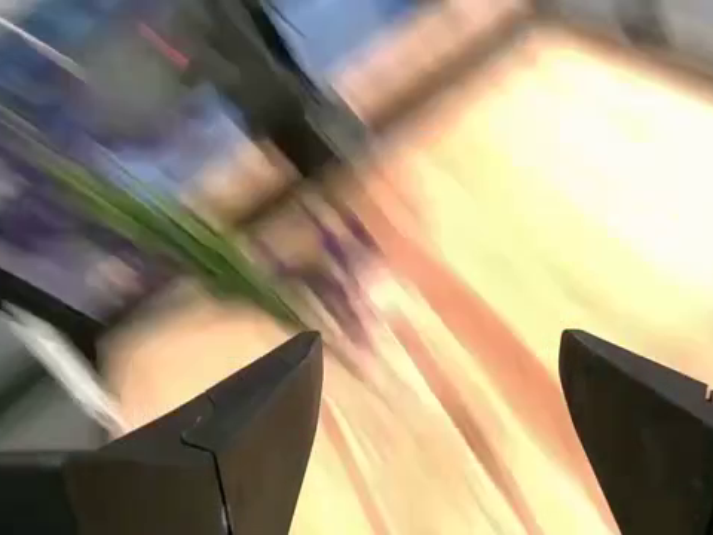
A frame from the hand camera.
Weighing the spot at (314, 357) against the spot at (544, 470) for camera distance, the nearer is the spot at (314, 357).
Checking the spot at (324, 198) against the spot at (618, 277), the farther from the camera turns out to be the spot at (324, 198).
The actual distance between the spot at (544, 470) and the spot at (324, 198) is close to 42.1 centimeters.
